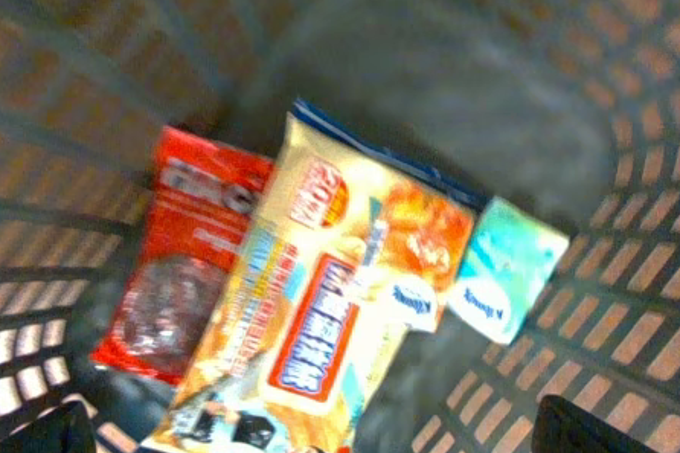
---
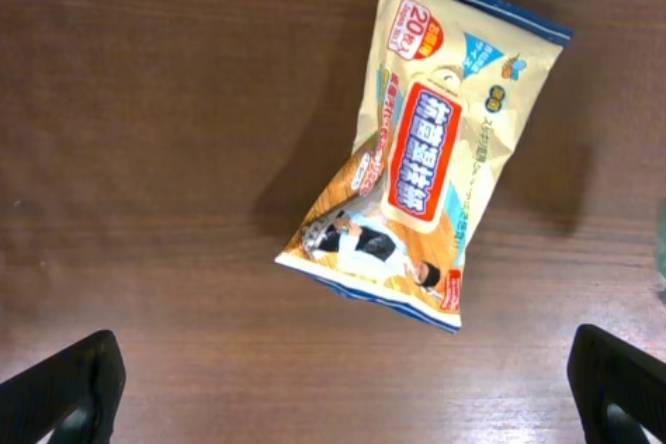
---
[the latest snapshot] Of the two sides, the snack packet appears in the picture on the right.
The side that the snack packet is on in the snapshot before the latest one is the left.
